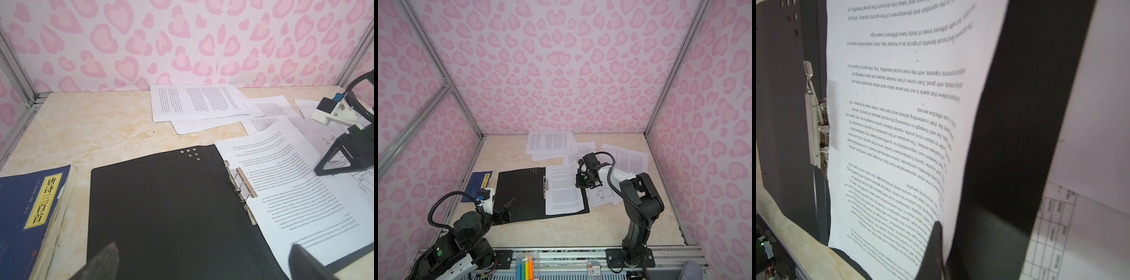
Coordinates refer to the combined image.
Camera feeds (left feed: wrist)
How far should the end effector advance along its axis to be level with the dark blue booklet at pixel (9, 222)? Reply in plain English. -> Approximately 5.3 in.
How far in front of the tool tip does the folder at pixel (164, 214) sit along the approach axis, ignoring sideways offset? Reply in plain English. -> Roughly 6.6 in.
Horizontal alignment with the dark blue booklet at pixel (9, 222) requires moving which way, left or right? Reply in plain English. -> Left, judging by the image.
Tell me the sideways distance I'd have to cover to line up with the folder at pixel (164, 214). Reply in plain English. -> Something like 2.4 in to the left.
